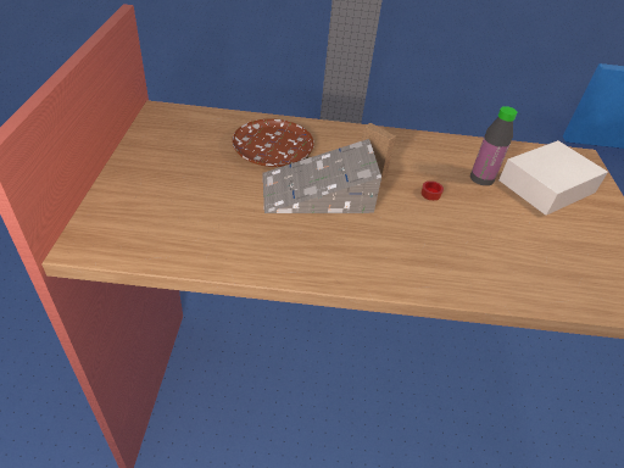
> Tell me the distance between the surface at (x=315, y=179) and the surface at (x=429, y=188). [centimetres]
23.3 cm
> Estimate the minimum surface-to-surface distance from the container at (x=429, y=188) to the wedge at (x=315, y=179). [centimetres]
10.3 cm
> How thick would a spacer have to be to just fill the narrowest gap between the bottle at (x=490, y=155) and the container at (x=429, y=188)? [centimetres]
8.8 cm
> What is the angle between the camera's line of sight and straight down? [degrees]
47°
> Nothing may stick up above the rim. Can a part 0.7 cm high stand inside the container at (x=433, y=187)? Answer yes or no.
yes
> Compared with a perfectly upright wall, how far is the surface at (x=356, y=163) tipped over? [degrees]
68°
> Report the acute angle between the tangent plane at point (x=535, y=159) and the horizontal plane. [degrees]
0°
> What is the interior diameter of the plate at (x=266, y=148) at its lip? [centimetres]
16.5 cm
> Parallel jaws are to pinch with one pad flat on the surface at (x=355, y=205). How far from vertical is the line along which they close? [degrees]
90°
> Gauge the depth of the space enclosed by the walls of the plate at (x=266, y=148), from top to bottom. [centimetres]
1.3 cm
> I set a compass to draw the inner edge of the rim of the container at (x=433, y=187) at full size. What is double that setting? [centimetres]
3.2 cm
